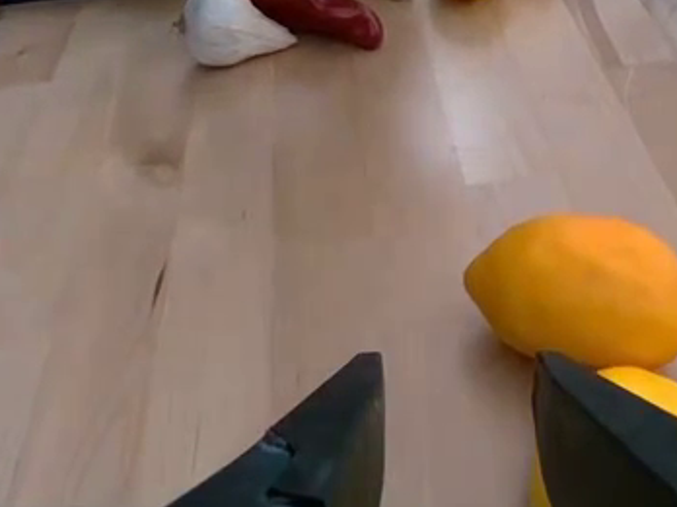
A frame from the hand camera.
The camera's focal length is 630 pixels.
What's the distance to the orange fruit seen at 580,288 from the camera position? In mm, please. 201mm.
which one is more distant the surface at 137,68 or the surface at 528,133 The surface at 137,68.
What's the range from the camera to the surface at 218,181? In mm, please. 330mm.
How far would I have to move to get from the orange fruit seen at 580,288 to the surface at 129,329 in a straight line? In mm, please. 183mm.
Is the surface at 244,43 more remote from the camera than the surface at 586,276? Yes.
